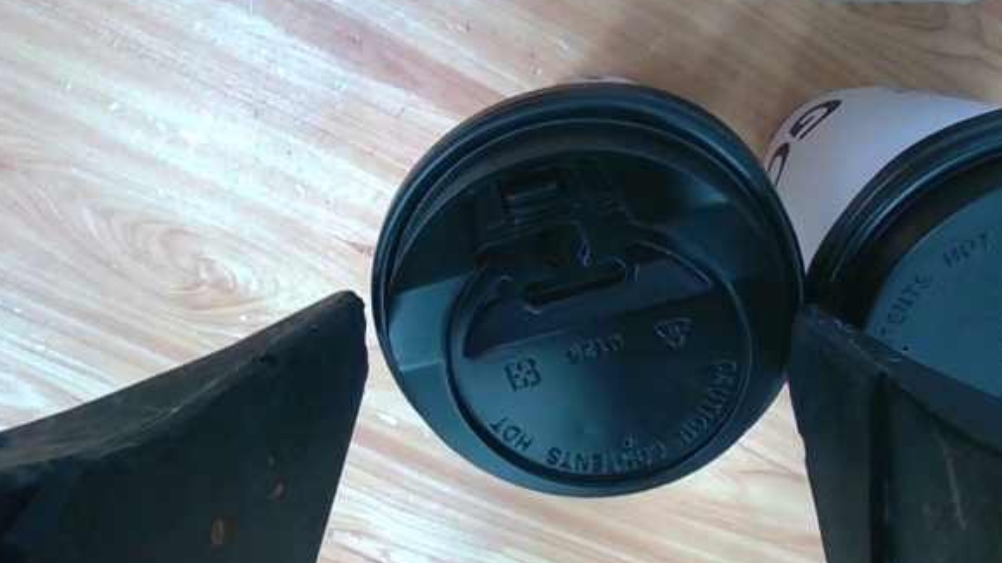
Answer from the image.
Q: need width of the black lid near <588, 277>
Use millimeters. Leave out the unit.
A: 83
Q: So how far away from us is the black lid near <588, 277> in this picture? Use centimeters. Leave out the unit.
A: 14.1
